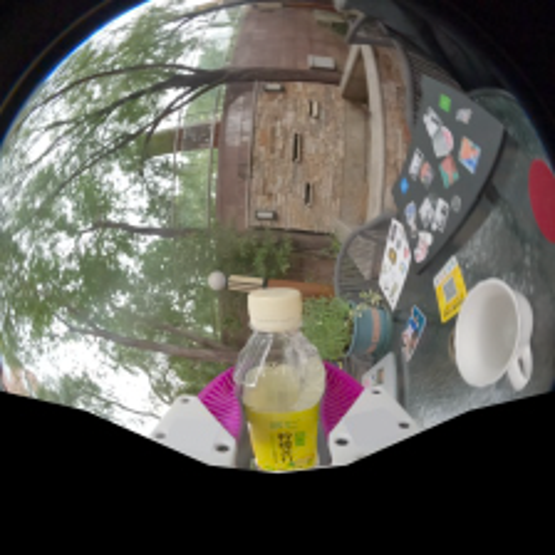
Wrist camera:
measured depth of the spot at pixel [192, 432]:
6.5 cm
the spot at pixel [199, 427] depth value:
6.9 cm
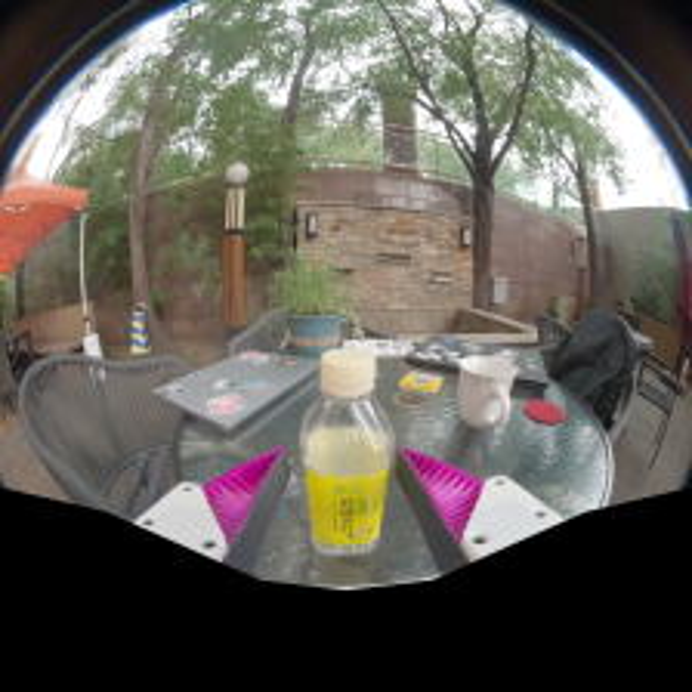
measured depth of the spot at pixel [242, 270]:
232.2 cm
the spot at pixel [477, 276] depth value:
347.8 cm
